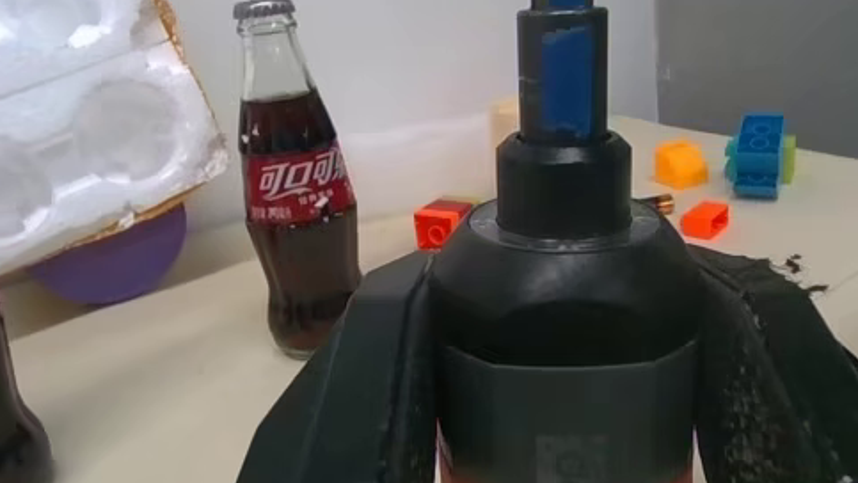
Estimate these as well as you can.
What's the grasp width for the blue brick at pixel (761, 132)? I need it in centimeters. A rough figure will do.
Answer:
about 3 cm
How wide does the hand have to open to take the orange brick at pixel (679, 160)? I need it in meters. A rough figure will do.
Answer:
about 0.04 m
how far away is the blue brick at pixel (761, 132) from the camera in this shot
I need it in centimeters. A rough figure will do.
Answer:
about 53 cm
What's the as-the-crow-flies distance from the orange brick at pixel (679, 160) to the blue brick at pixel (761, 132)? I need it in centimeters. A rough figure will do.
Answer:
about 7 cm
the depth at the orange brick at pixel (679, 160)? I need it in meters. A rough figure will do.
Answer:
about 0.56 m
